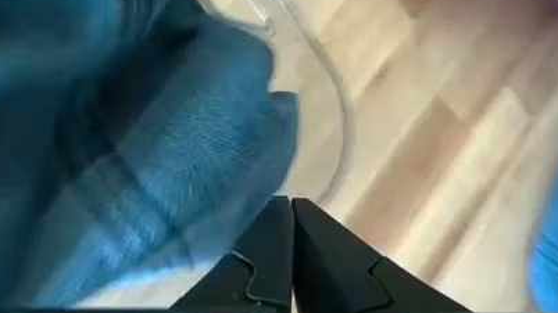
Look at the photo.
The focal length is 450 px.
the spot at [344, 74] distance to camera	27 cm
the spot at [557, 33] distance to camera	35 cm
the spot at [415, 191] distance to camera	30 cm
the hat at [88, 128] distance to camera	21 cm
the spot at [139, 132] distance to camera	21 cm
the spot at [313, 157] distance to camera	26 cm
